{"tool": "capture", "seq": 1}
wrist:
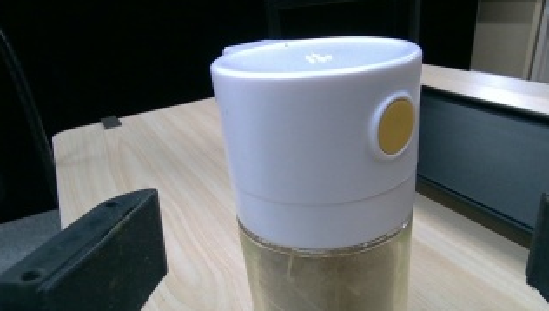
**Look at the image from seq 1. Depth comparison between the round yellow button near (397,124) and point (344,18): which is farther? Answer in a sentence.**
Point (344,18), it's more distant.

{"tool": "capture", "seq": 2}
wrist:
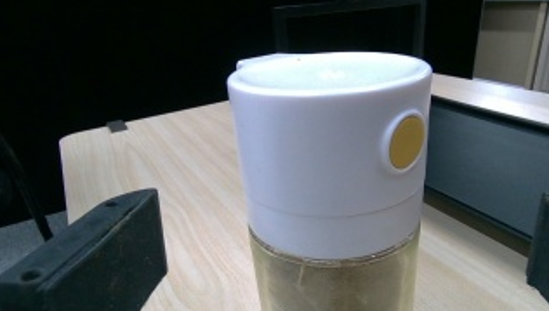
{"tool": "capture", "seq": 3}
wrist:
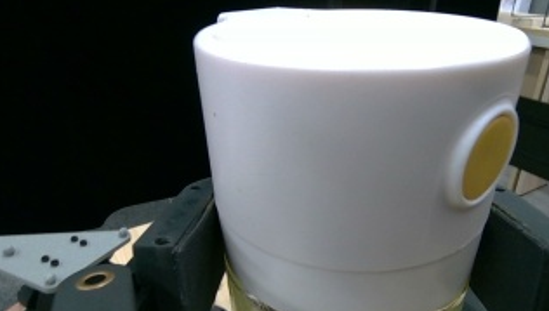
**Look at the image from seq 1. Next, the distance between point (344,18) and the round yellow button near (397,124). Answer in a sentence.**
It's about 129.4 centimeters.

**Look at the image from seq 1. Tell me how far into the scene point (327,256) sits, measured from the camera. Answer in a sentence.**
That's 11.1 centimeters.

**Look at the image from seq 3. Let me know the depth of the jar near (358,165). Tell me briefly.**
4.9 centimeters from the camera.

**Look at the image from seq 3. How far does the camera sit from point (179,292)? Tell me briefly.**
Looks like 6.9 centimeters.

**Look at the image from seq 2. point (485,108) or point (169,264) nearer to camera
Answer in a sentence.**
Point (169,264) is closest.

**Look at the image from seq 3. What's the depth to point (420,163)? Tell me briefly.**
Maybe 4.9 centimeters.

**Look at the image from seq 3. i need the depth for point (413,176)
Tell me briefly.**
Estimated at 5.0 centimeters.

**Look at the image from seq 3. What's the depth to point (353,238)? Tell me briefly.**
Roughly 5.5 centimeters from the viewpoint.

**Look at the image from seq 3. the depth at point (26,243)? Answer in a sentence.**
That's 23.3 centimeters.

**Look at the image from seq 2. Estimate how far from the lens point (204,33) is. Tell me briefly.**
126.7 centimeters, roughly.

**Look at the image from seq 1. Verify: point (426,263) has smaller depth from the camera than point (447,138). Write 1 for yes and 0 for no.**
1

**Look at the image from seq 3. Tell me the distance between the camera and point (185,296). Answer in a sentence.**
It's 6.9 centimeters away.

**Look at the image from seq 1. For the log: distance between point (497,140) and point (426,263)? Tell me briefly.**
About 19.5 centimeters.

